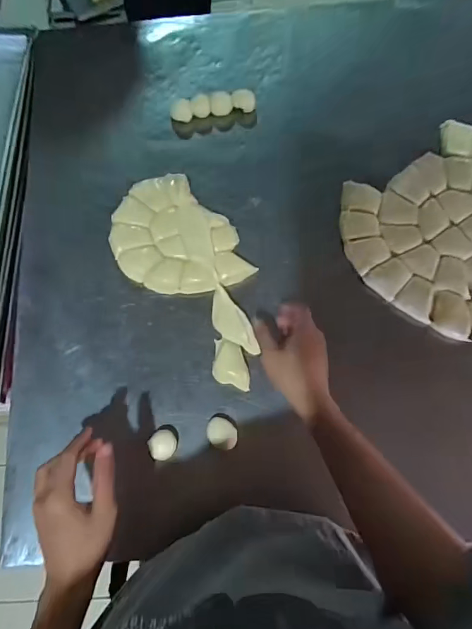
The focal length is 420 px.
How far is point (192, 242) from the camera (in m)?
0.62
